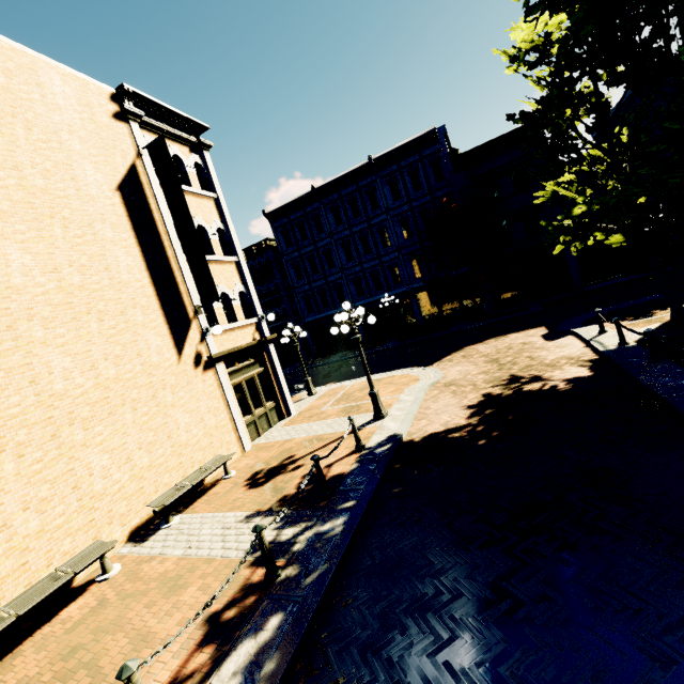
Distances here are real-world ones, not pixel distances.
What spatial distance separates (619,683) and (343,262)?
2738 centimetres

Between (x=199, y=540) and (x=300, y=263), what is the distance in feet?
83.9

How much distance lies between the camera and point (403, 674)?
3396mm

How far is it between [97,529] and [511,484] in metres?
8.27

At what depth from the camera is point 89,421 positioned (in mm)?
7551

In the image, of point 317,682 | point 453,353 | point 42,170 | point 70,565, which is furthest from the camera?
point 453,353

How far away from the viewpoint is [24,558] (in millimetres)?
6125

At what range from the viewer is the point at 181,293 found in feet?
34.8

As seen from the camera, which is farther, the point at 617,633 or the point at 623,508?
the point at 623,508

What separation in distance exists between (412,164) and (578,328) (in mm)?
17244

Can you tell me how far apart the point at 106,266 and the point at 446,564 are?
32.2 ft

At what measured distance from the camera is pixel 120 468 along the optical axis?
788 centimetres

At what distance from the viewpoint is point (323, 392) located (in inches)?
648

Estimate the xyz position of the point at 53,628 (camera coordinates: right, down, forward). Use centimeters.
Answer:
(-468, 466, 556)

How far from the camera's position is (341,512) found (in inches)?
244

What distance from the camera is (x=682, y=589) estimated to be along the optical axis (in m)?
3.37

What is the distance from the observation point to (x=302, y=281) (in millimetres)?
30234

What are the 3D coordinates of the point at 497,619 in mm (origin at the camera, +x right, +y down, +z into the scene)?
(1656, 2954, 3643)

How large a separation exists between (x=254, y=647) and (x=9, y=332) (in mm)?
7178

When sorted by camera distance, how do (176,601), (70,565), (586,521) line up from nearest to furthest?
(586,521) < (176,601) < (70,565)

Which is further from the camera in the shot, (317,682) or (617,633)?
(317,682)

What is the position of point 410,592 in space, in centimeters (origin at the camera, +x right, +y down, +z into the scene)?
(86, 314, 429)

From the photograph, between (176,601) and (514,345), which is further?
(514,345)
